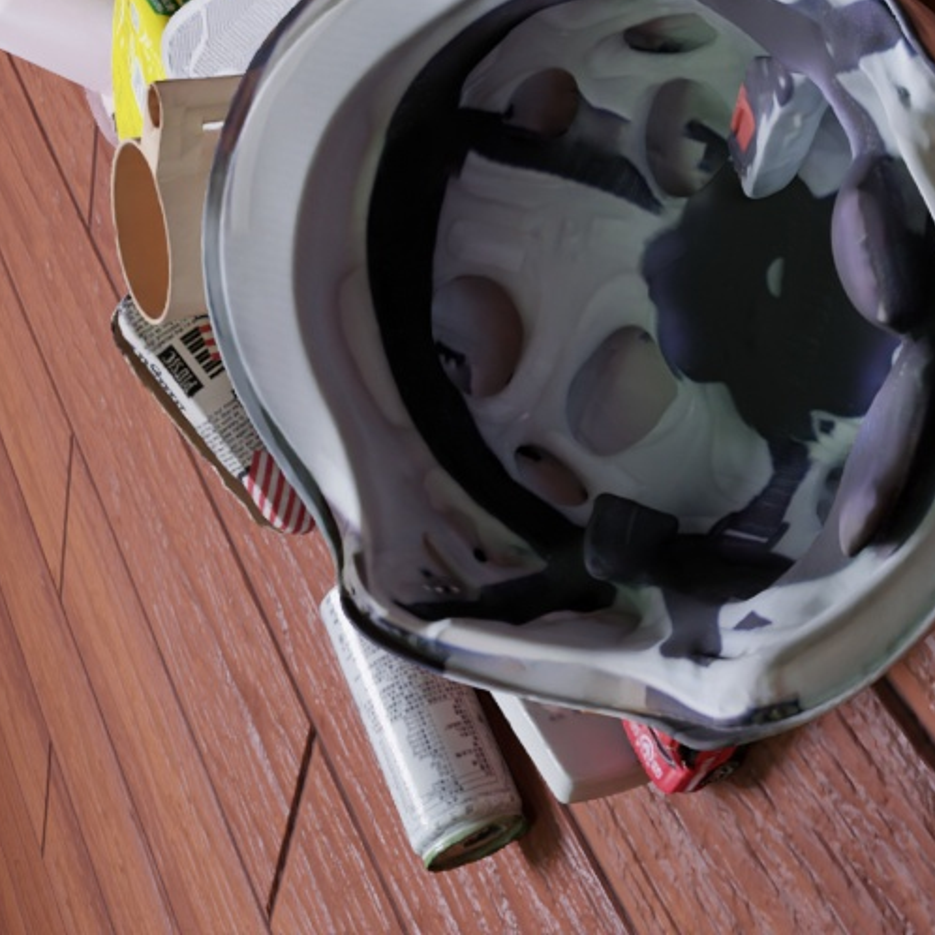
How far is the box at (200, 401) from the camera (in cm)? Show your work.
Opposite edges: (129, 298), (288, 534)
Real size ≈ 15.2 cm
Apparent size = √((288 − 129)² + (534 − 298)²) = 285 px
Focal length ≈ 1720 px
Depth = focal length × real size ÷ apparent size = 1720 × 15.2 ÷ 285 = 91.7 cm
